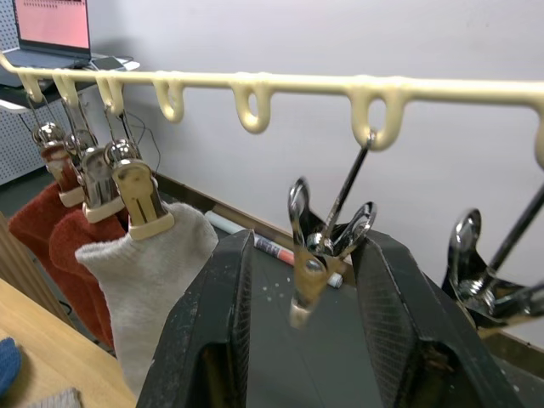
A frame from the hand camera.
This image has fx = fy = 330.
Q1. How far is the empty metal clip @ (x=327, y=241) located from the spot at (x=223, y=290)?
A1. They're about 4.1 cm apart.

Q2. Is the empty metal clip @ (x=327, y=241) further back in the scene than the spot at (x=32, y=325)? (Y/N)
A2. N.

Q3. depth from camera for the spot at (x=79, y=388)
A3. 32.4 cm from the camera.

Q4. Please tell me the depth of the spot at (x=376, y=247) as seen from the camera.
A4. 8.4 cm or so.

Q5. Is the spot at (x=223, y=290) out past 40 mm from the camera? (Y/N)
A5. Y.

